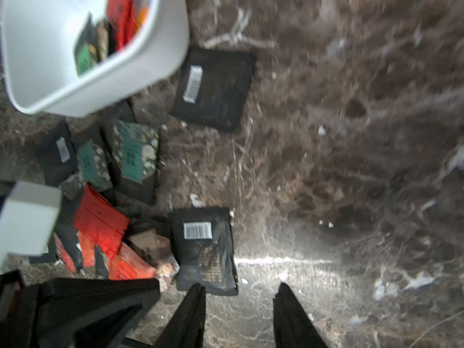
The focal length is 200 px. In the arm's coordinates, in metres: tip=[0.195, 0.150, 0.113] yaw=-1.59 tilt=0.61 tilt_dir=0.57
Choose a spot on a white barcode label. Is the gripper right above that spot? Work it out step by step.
White barcode label: pixel (196, 230)
Where the gripper would land: (275, 237)
Error right in the image ≈ -0.090 m
Error up in the image ≈ -0.001 m
Image right, in the arm's axes = (cos(yaw), sin(yaw)) = (cos(-1.59), sin(-1.59)) = (-0.019, -1.000)
Image up, in the arm's axes = (-sin(yaw), cos(yaw)) = (1.000, -0.019)
Move = error right · image right + error up · image up = -0.090 · (-0.019, -1.000) + (-0.001) · (1.000, -0.019) = (0.001, 0.090) m
Target = tip + move = (0.195, 0.150) + (0.001, 0.090) = (0.196, 0.240) m
Length of the move = √(0.001² + 0.090²) = 0.090 m
Lined up (within 0.02 m)? 0.090 ≥ 0.02, so no
